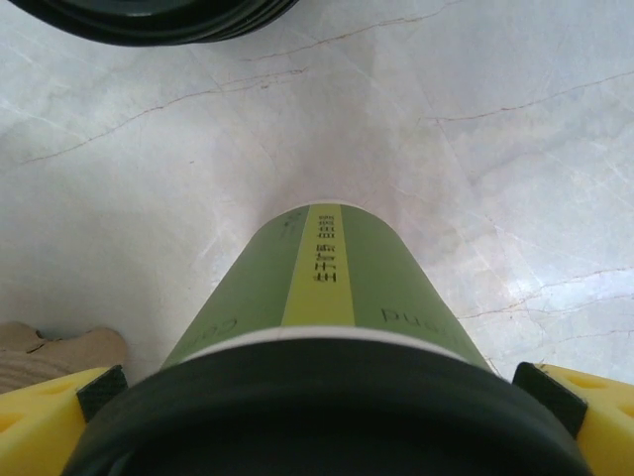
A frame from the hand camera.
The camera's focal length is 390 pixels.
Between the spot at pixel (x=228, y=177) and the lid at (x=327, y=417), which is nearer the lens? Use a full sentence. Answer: Looking at the lid at (x=327, y=417) and the spot at pixel (x=228, y=177), what sits nearer the lens is the lid at (x=327, y=417).
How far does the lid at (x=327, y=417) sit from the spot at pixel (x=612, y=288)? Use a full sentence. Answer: The Euclidean distance from the spot at pixel (x=612, y=288) to the lid at (x=327, y=417) measures 0.165 metres.
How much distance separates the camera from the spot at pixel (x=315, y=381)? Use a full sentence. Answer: By my estimate, the spot at pixel (x=315, y=381) is 0.046 metres from the camera.
